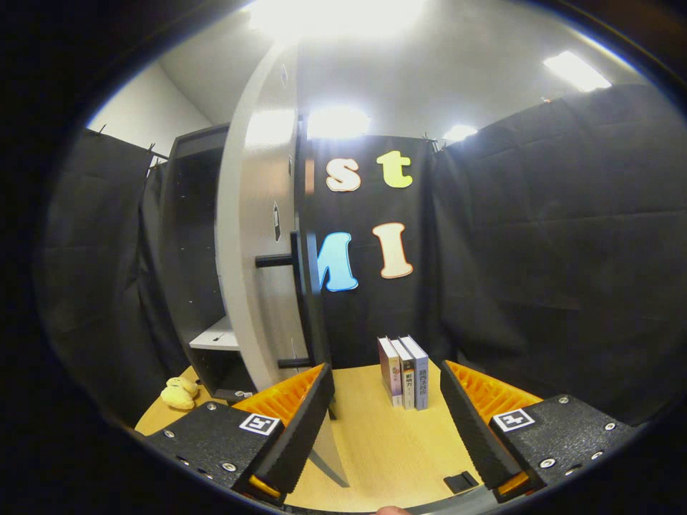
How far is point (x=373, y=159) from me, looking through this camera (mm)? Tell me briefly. 1250mm from the camera.
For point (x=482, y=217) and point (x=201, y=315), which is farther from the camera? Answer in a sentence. That would be point (x=482, y=217).
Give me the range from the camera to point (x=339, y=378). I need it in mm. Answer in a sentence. That's 782mm.
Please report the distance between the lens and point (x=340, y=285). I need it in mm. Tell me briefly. Maybe 1171mm.
